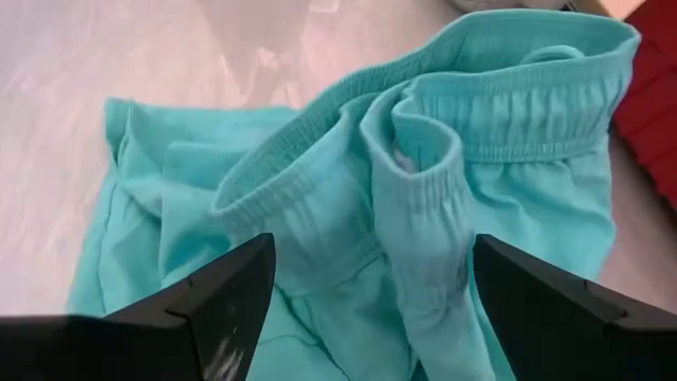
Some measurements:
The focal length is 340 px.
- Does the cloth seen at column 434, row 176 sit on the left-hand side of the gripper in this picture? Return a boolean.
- False
